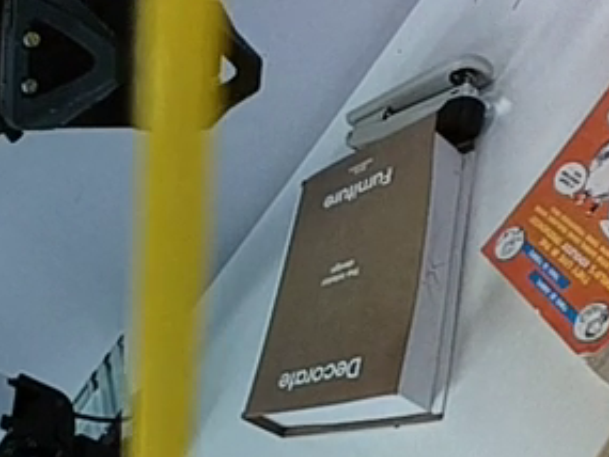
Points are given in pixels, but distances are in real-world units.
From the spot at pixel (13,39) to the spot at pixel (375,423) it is 0.333 m.
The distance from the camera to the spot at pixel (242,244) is 0.766 m.
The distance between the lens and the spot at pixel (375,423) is 0.484 m.
